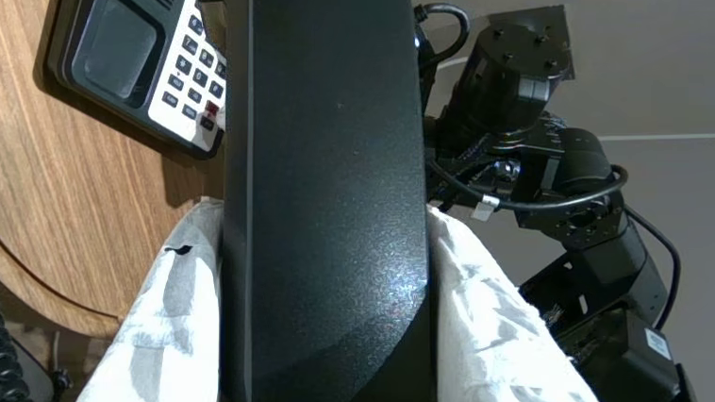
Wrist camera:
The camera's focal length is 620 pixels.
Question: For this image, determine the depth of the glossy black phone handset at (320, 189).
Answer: That's 9.9 cm.

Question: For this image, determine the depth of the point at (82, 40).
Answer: That's 35.1 cm.

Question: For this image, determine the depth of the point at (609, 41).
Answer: That's 84.6 cm.

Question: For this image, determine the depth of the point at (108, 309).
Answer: That's 39.8 cm.

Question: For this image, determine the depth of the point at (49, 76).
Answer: That's 37.0 cm.

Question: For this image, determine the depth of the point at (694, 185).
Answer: That's 93.4 cm.

